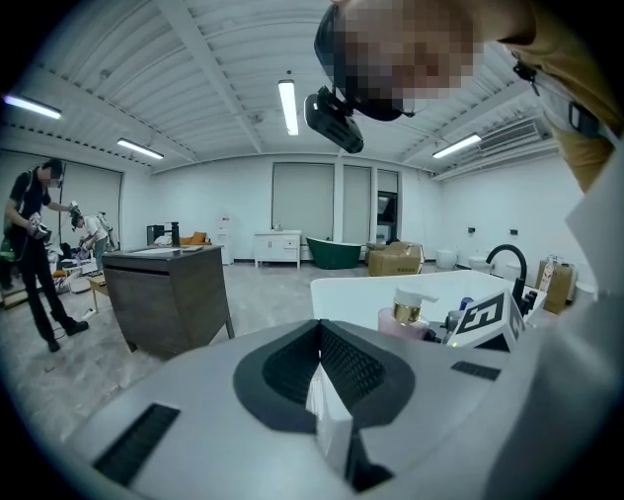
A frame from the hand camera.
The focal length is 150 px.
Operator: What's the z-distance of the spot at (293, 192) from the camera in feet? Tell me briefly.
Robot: I'd estimate 10.9 ft.
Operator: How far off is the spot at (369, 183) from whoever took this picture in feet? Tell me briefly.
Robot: 11.1 ft, roughly.
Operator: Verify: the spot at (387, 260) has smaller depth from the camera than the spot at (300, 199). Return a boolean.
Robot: true
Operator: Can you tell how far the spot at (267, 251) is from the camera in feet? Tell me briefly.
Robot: Estimated at 9.8 ft.
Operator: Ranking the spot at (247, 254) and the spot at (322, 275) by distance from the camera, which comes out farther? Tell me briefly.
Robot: The spot at (247, 254) is deeper.
